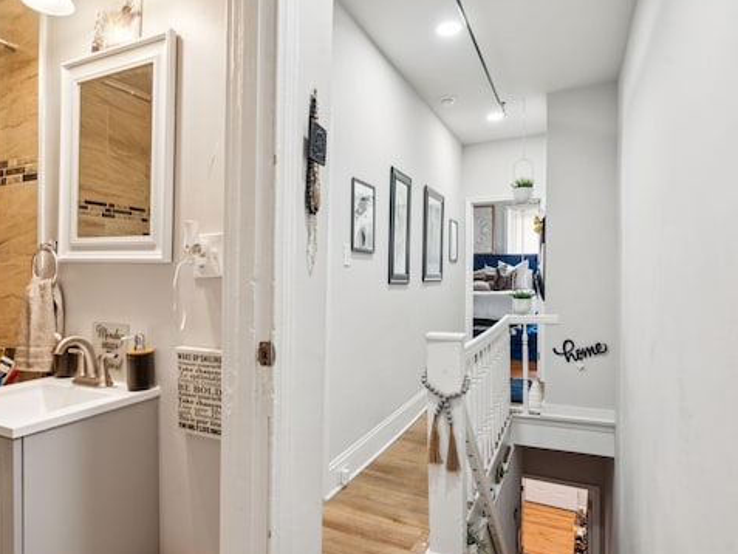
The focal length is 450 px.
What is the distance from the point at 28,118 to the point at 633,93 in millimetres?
3043

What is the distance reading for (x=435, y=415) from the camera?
193 cm

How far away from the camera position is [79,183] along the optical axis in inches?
64.3

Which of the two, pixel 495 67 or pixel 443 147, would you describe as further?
pixel 443 147

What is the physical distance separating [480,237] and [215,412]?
6.91 meters

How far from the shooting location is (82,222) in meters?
1.62

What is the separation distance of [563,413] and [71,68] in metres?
3.84

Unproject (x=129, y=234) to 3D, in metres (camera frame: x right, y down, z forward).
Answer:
(-0.84, -0.15, 1.54)

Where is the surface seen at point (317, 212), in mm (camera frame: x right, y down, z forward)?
(-133, -165, 1162)

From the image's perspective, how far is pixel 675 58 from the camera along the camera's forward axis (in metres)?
1.65

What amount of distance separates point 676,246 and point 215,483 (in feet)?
5.59

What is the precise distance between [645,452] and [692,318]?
1.02 meters

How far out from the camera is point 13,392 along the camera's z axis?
153 cm

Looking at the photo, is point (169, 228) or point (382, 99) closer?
point (169, 228)

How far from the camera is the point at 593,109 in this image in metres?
3.74

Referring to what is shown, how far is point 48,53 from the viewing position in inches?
68.5

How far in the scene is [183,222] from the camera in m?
1.47

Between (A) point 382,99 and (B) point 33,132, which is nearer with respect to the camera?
(B) point 33,132

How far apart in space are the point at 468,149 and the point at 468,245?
1.13 meters

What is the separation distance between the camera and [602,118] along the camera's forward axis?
3.71m

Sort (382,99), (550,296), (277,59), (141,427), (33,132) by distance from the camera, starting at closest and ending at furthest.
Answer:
1. (277,59)
2. (141,427)
3. (33,132)
4. (382,99)
5. (550,296)

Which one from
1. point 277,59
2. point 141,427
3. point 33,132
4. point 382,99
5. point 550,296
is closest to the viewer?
point 277,59

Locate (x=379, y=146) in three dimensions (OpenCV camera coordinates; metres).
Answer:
(0.07, -0.89, 3.10)
